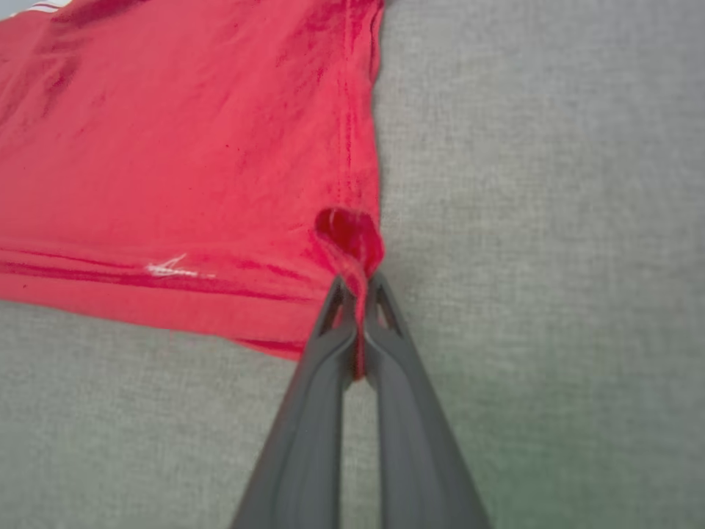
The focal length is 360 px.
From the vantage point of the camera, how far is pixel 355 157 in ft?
0.48

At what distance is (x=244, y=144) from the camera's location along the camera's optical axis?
0.536ft

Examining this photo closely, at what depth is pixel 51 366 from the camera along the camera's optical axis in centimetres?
15.0

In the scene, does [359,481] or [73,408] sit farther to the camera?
[73,408]

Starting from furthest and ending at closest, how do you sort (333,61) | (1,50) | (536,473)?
1. (1,50)
2. (333,61)
3. (536,473)

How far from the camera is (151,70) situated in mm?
206

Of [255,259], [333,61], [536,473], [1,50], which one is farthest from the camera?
[1,50]

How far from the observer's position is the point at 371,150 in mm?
146

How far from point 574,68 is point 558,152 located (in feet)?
0.15

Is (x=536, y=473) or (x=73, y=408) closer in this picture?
(x=536, y=473)

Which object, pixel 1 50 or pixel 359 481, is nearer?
pixel 359 481

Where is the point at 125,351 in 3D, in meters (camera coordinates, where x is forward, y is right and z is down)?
(0.143, -0.091, 0.035)

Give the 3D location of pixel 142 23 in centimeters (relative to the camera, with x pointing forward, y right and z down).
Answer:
(22.7, -13.7, -15.7)

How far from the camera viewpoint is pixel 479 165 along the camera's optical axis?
0.447 ft

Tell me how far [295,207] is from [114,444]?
114 millimetres

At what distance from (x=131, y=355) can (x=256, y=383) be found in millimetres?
57

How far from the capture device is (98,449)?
0.13 meters

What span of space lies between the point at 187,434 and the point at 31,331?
9.6 cm

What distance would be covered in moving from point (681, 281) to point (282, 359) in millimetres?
132

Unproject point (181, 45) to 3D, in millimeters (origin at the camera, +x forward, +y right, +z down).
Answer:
(207, -101, -130)

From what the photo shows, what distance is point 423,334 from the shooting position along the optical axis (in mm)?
119

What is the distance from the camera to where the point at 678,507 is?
90 millimetres

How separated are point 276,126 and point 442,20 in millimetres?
99
